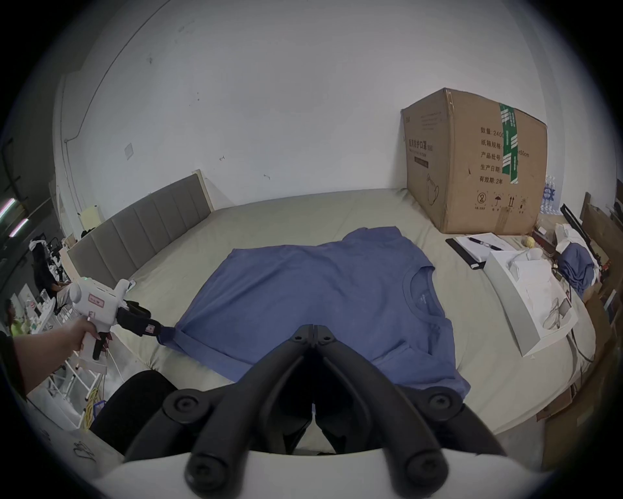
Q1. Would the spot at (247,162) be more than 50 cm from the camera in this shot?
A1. yes

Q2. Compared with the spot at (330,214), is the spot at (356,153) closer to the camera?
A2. no

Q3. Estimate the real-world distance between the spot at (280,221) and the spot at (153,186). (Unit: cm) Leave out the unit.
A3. 175.9

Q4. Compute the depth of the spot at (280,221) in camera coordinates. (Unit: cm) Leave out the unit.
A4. 86.3

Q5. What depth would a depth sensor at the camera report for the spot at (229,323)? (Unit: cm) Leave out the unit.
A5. 39.1

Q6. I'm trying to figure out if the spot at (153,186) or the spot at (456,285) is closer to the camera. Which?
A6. spot at (456,285)

